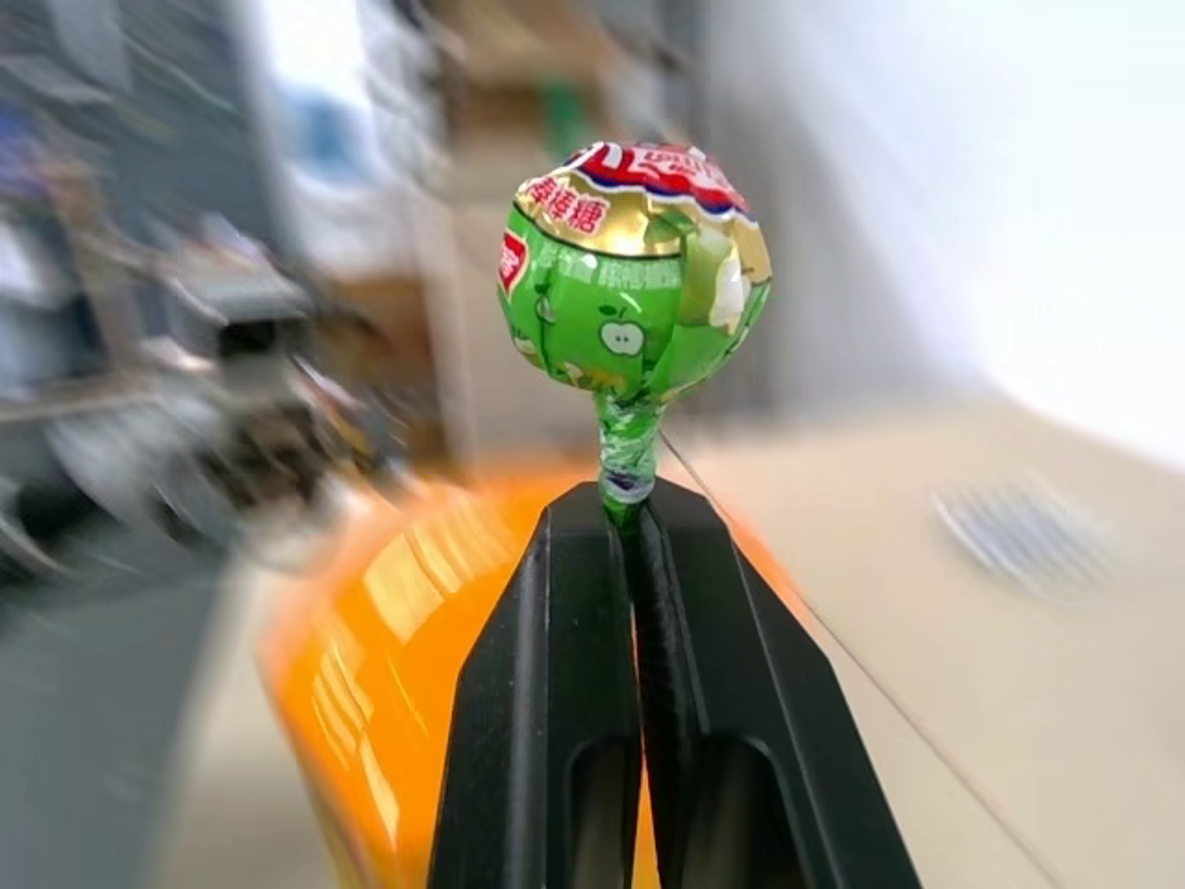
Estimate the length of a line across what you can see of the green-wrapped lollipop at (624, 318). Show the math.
Real span ≈ 3.0 cm
Edges: (539, 368), (763, 238)
Span in the image = √((763 − 539)² + (368 − 238)²) = 259 px
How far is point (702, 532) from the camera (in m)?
0.080
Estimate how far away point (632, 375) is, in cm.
8.1
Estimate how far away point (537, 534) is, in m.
0.083
